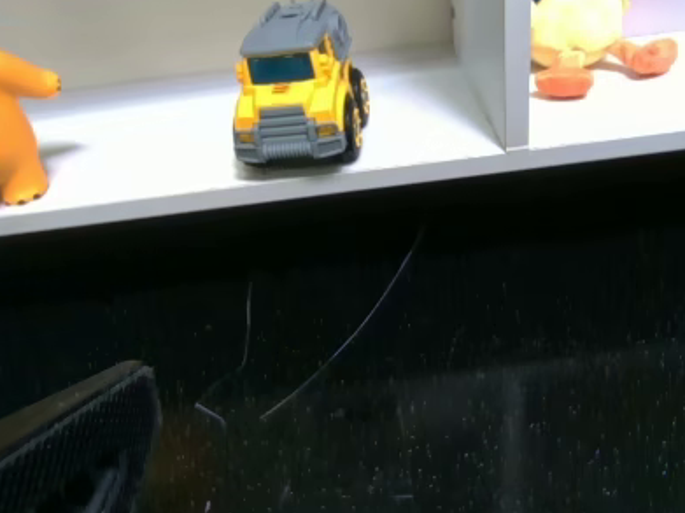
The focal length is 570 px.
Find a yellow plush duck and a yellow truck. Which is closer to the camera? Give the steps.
Yellow plush duck: at (580, 2), depth: about 33.9 cm
Yellow truck: at (300, 118), depth: about 27.7 cm
Compare the depths: 27.7 < 33.9
Closer: yellow truck
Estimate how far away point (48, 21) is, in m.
0.422
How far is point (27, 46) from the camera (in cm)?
43.1
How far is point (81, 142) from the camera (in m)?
0.360
